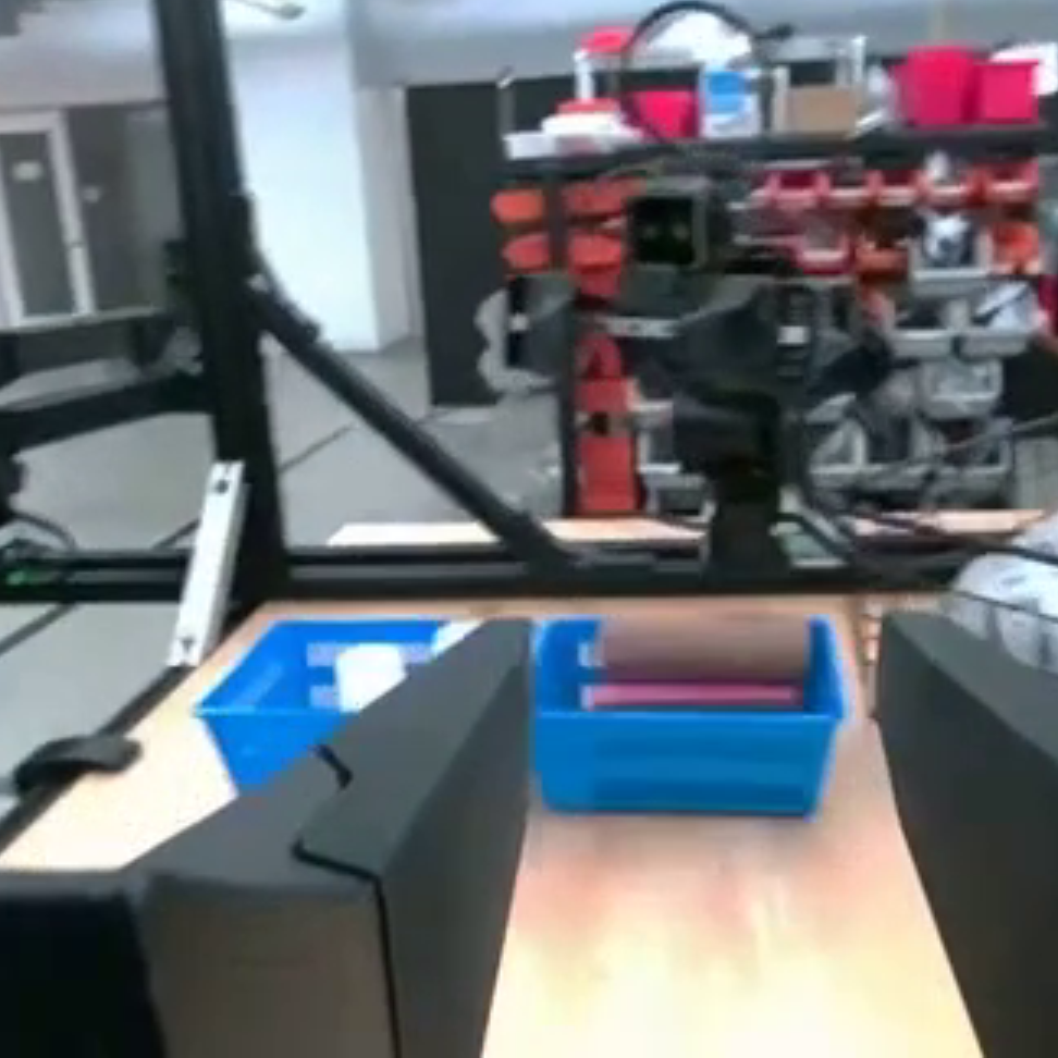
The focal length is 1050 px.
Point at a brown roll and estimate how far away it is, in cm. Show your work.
Pixel: (720, 648)
Edge pixels: (599, 646), (808, 646)
Span in the image = 808 - 599 = 209 px
Actual span ~ 10.6 cm
Distance = focal length * actual span / span in the image = 1050 * 10.6 / 209 = 53.3 cm
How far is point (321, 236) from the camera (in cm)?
512.2
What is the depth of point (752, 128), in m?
2.592
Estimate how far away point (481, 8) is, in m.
4.783
